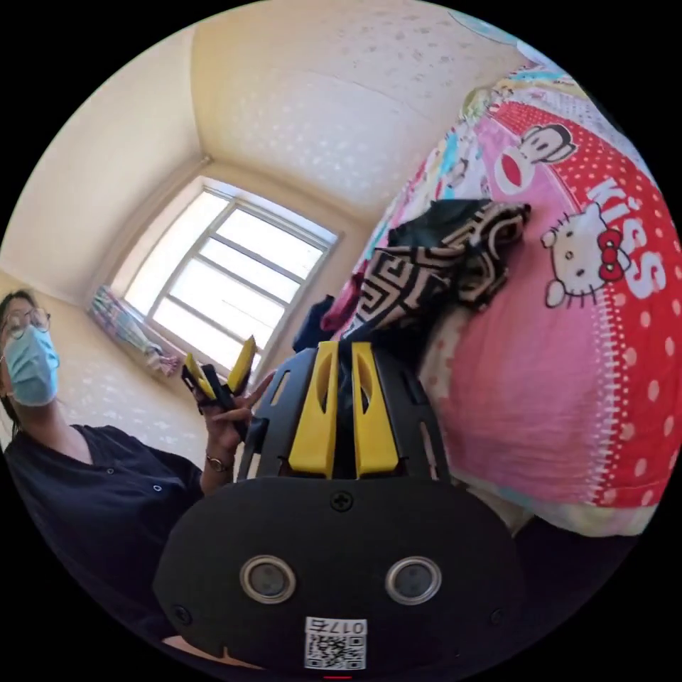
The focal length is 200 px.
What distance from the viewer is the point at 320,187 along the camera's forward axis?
1.48m

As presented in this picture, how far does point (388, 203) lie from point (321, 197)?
2.173 feet

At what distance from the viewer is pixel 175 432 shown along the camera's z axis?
883mm

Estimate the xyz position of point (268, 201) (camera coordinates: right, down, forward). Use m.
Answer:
(-0.682, -1.409, 1.537)

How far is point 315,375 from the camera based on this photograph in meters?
0.09

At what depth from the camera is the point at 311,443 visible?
0.07 m

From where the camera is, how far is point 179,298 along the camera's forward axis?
1.48 meters

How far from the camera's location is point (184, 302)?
149.5 centimetres

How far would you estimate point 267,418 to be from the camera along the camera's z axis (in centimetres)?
7.3

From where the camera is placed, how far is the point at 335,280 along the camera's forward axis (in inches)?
64.60

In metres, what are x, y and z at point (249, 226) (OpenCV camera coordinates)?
(-0.924, -1.241, 1.698)

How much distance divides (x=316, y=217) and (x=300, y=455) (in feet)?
6.66

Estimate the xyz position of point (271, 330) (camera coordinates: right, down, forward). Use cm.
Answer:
(-60.4, -15.7, 169.9)

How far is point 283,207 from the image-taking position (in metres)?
1.56

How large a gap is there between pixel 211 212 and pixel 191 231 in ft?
0.99

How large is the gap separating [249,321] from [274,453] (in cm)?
179.2

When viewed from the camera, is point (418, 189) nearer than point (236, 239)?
Yes

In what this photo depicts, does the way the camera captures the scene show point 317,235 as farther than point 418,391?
Yes

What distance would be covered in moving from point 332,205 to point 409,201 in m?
1.31

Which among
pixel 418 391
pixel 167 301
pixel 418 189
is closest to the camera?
pixel 418 391

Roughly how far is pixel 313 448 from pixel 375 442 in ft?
0.07

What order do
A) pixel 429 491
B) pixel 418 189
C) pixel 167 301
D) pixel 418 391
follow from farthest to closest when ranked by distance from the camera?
pixel 167 301 → pixel 418 189 → pixel 418 391 → pixel 429 491

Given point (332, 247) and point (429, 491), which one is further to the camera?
point (332, 247)
